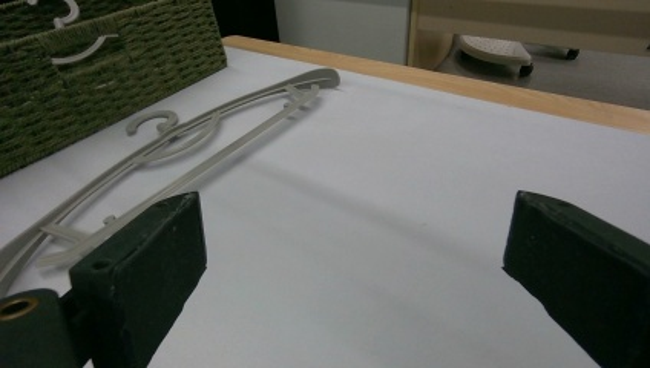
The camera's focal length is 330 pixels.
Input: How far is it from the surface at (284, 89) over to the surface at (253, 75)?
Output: Straight line: 9.9 centimeters.
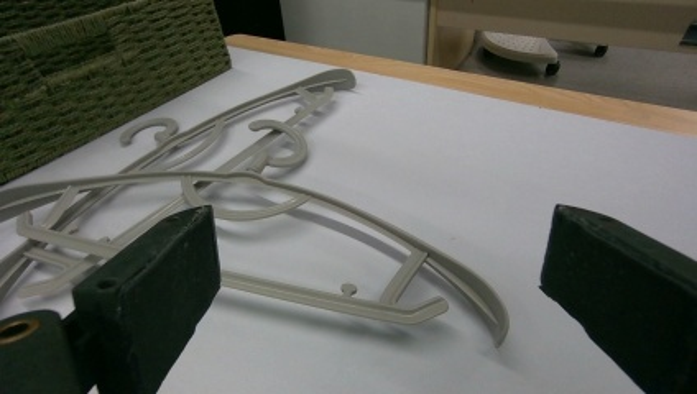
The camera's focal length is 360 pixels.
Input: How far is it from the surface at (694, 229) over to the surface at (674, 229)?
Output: Straight line: 1.2 centimeters.
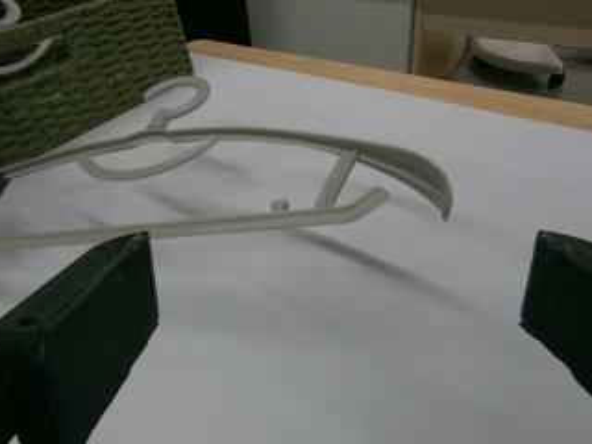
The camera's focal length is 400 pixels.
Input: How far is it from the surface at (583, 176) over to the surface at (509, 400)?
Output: Straight line: 21.1 centimeters.
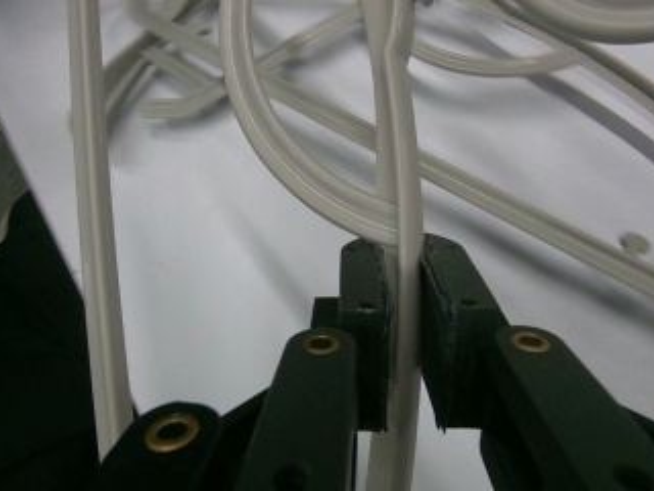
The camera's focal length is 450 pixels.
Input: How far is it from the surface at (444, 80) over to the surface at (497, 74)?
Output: Straight line: 2.6 centimeters.
